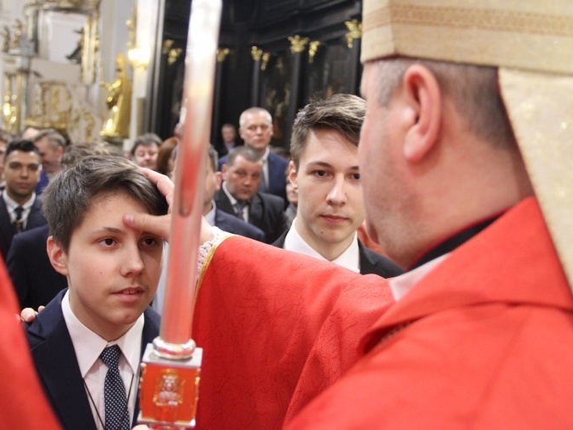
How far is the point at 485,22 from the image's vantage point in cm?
101

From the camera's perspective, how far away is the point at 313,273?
68.1 inches

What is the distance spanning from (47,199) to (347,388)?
4.49 feet

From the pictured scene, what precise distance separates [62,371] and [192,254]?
3.61ft

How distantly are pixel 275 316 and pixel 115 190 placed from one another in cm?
59

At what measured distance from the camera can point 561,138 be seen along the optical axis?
957mm

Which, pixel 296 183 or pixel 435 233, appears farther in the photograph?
pixel 296 183

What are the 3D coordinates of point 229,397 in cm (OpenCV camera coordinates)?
(-15, 47, 172)

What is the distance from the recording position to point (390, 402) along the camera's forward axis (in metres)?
0.90

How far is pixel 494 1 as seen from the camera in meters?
1.01

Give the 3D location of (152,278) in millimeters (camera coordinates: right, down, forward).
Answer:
(-363, 171, 1816)

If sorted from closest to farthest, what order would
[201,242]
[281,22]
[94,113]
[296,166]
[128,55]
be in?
1. [201,242]
2. [296,166]
3. [281,22]
4. [128,55]
5. [94,113]

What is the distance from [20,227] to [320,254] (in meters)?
2.68

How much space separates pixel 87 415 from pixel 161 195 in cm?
62

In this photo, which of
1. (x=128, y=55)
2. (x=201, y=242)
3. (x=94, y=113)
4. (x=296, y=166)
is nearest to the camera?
(x=201, y=242)

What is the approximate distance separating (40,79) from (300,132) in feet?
61.4

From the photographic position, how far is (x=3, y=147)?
638 centimetres

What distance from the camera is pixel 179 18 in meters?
12.9

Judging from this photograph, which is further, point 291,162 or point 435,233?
point 291,162

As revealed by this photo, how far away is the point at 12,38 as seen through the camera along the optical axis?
21.3 meters

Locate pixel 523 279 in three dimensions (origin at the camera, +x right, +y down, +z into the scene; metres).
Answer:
(0.33, 0.09, 0.95)

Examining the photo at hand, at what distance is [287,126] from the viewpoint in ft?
36.9

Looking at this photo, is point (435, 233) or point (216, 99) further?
point (216, 99)
